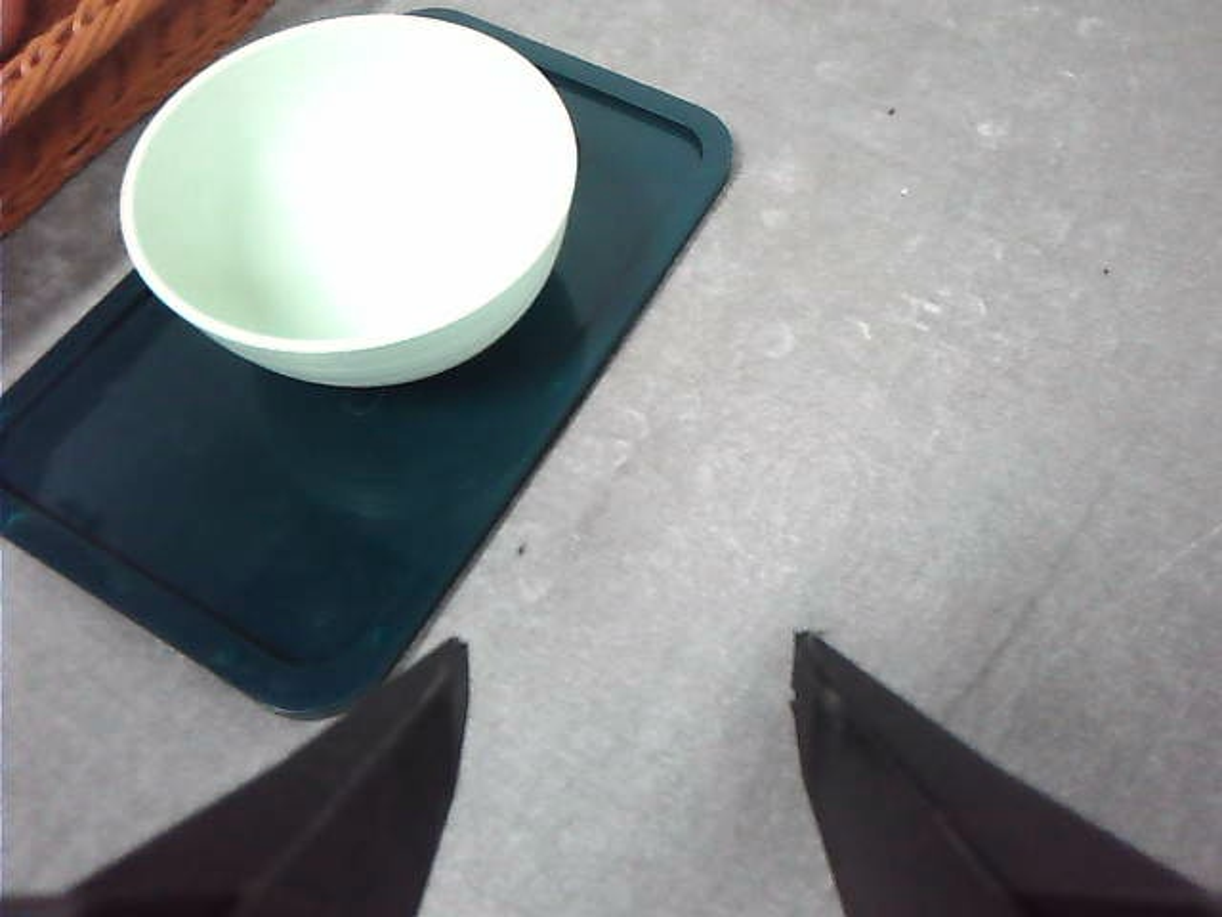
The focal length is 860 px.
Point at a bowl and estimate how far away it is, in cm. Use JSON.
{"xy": [348, 193], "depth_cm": 31.4}
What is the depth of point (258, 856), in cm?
7.2
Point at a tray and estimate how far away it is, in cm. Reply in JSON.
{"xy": [289, 516], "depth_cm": 27.0}
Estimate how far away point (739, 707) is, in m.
0.25
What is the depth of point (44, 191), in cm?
32.5
